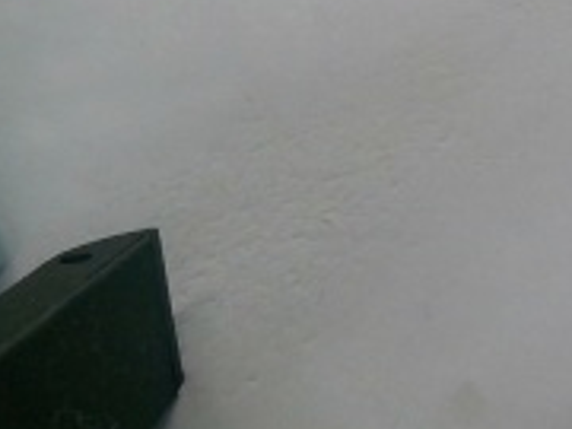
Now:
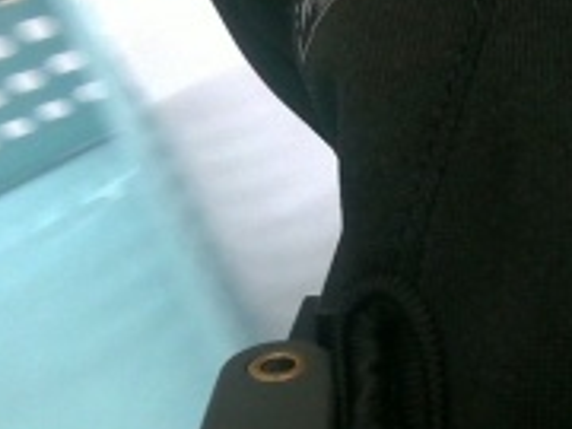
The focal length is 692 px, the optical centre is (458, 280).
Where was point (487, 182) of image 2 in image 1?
out of view
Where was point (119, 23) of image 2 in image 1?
out of view
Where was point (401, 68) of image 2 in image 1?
moved
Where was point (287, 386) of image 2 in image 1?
on the gripper
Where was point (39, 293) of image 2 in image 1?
out of view
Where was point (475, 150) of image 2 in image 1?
out of view
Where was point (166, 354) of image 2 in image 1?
out of view
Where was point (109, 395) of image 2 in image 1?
out of view
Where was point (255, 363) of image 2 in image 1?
on the gripper
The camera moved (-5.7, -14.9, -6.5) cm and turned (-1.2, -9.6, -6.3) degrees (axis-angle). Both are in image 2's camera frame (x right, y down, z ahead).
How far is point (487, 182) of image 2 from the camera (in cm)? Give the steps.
Match in image 1: out of view, so can't triangulate
Depth ≈ 7.6 cm
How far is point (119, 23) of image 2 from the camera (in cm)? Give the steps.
Match in image 1: out of view, so can't triangulate
Depth ≈ 29.1 cm
